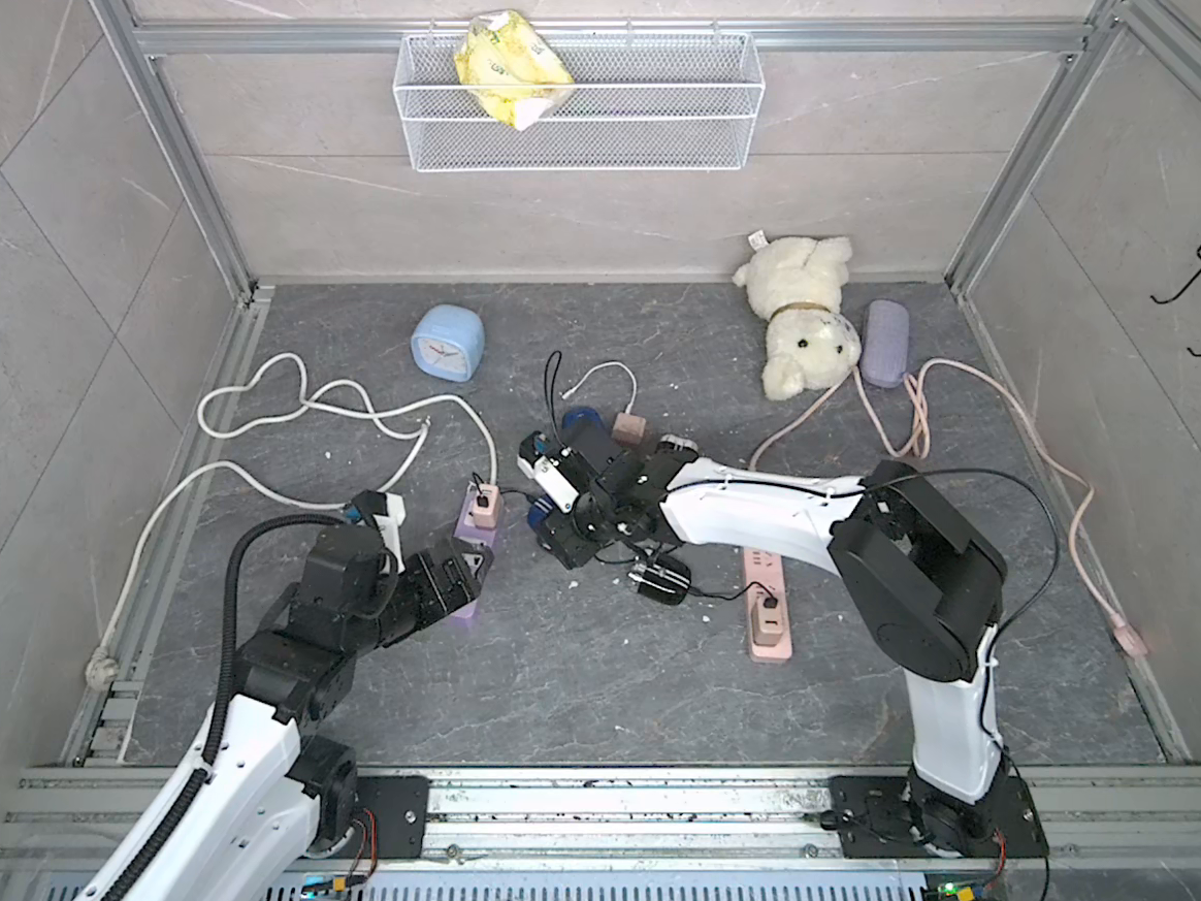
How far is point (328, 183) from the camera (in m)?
1.13
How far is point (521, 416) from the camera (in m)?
1.07
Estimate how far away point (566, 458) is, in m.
0.74
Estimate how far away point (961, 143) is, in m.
1.08
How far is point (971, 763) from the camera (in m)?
0.60
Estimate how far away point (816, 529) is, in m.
0.54
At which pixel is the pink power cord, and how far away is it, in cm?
(1130, 636), 89.2 cm
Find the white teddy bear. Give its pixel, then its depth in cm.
(812, 341), 104.8 cm
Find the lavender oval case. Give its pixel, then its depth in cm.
(884, 355), 109.6 cm
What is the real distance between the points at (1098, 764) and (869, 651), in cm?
24.1
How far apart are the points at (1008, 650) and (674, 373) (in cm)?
52.8
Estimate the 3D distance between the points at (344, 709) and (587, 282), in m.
0.71
